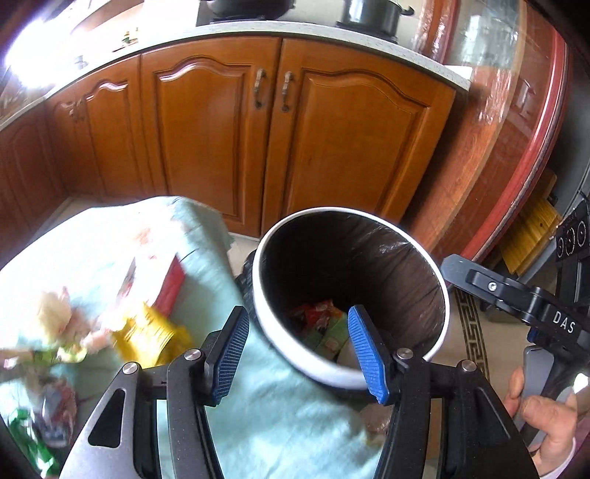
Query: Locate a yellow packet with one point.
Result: column 151, row 335
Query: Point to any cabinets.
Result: column 287, row 147
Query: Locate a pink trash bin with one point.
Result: no pink trash bin in this image
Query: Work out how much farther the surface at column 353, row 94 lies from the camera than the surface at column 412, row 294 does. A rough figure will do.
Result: 18 cm
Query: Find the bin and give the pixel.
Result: column 354, row 380
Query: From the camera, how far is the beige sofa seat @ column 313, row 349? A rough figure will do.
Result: not found
